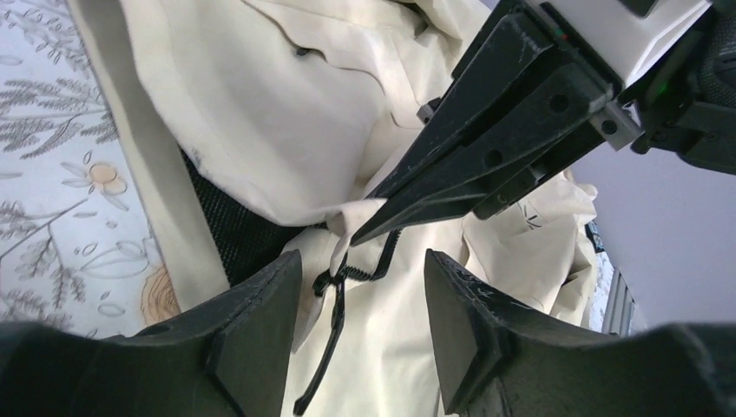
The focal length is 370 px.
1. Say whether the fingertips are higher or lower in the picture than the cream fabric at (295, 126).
In the picture, the fingertips appear lower than the cream fabric at (295, 126).
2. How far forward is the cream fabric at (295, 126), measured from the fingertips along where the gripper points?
Something like 0.123 m.
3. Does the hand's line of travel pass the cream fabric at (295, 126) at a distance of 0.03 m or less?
no
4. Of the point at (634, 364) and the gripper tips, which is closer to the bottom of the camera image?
The point at (634, 364) is nearer the bottom of the camera image than the gripper tips.
